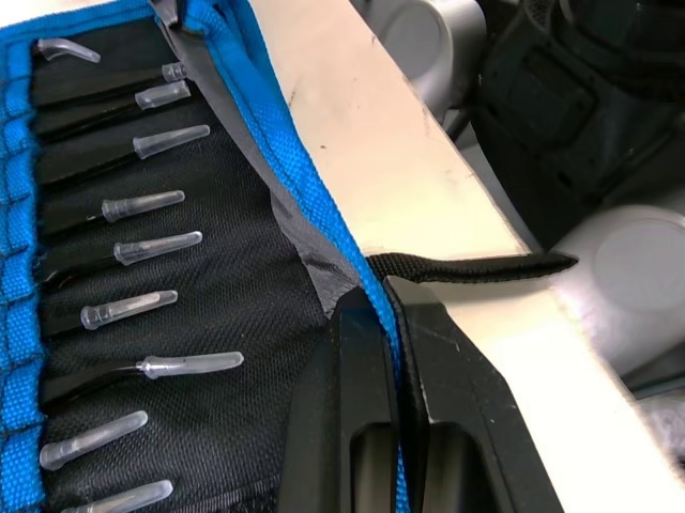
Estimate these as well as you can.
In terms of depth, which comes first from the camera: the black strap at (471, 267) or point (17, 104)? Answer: Pretty sure it's the black strap at (471, 267).
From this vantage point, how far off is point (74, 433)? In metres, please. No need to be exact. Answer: Maybe 0.11 metres.
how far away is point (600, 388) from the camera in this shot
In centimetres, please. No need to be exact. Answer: Close to 11 centimetres.
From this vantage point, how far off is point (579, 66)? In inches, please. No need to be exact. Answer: It's roughly 10 inches from the lens.
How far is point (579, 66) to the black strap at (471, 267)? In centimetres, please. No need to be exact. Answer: Around 20 centimetres.
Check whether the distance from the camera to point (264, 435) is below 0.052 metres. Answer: no
